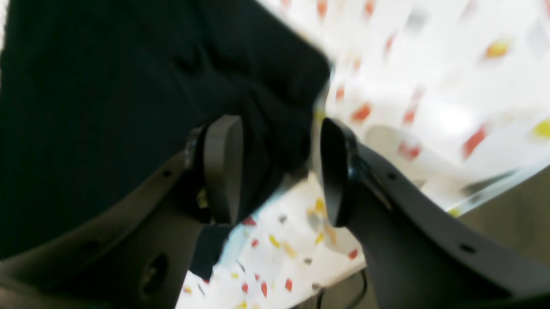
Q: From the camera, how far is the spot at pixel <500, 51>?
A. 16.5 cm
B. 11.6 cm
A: B
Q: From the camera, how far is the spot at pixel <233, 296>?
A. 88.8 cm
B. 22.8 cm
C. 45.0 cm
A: B
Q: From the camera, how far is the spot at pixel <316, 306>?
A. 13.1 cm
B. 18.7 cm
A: B
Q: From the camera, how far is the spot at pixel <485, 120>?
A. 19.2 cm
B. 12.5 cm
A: B
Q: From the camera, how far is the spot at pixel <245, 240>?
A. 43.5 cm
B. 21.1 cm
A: B
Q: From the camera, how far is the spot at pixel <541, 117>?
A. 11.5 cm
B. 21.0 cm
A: A
